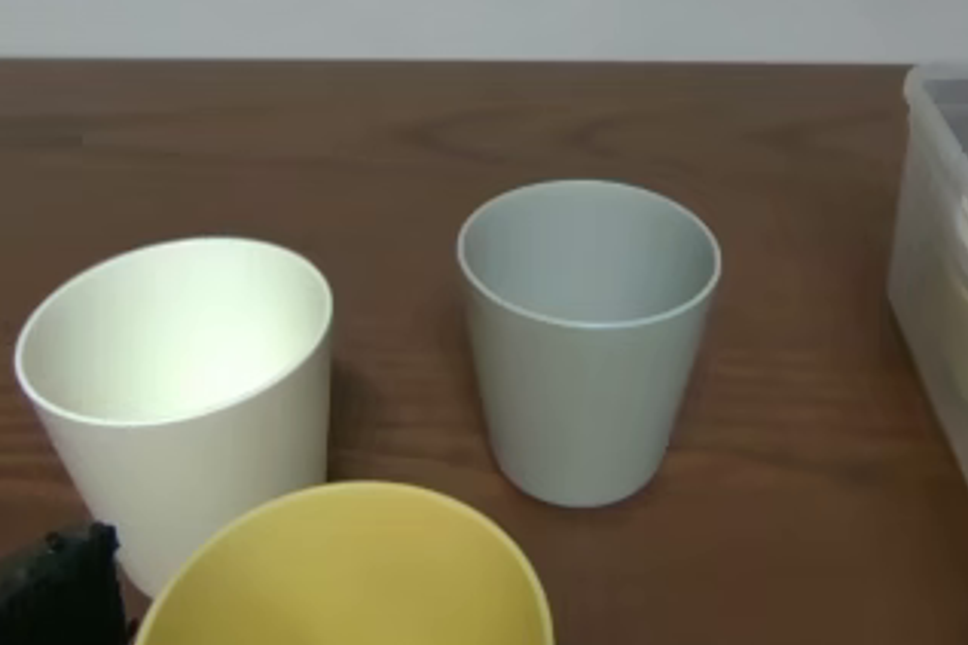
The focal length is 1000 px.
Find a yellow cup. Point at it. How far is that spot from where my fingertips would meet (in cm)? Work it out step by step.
Where the fingertips would meet: at (568, 567), depth ≈ 9.5 cm
Yellow cup: at (343, 640), depth ≈ 22.7 cm
Forward = object depth - fingertip depth = 22.7 - 9.5 = 13.2 cm
Right of the fingertips ≈ -5.3 cm
Down from the fingertips ≈ 6.4 cm
Distance = √(forward² + right² + down²) = √(13.2² + (-5.3)² + 6.4²) = 15.6 cm
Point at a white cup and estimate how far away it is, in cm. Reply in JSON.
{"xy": [175, 346], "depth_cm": 29.3}
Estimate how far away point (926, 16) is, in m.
0.596
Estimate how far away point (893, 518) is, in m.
0.316
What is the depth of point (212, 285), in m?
0.289
